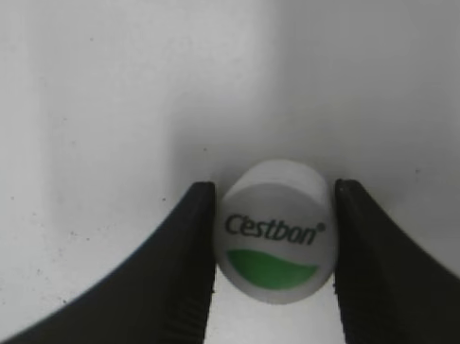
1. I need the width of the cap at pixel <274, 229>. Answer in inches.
1.1 in
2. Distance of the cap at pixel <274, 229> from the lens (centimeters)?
10.8 cm
